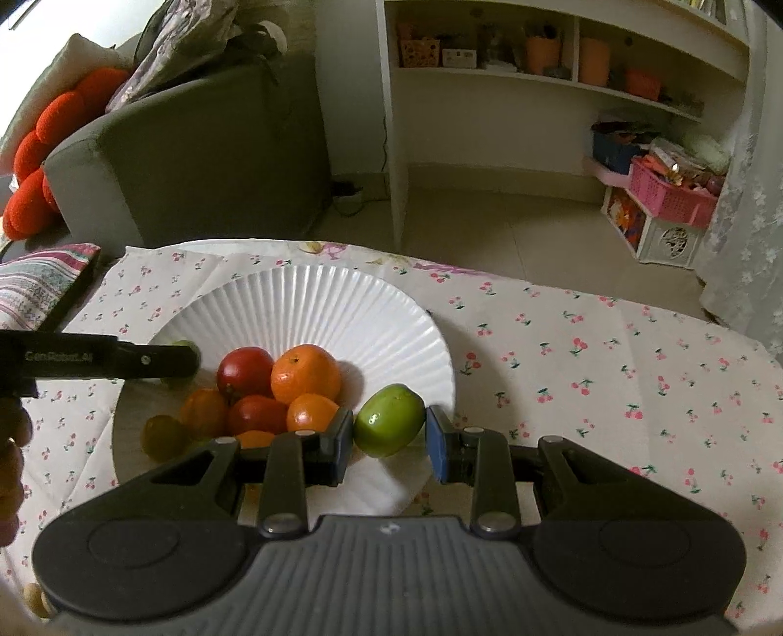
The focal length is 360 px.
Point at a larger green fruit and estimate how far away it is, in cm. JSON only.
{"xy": [390, 426], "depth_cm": 13.3}
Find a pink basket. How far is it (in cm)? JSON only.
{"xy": [671, 196], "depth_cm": 67.3}
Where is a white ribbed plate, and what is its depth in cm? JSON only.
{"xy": [343, 313], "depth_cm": 24.7}
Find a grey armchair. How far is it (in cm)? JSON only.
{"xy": [196, 147], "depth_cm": 44.8}
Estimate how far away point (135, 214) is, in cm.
36.7
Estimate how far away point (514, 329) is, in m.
0.263
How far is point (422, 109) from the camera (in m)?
0.990
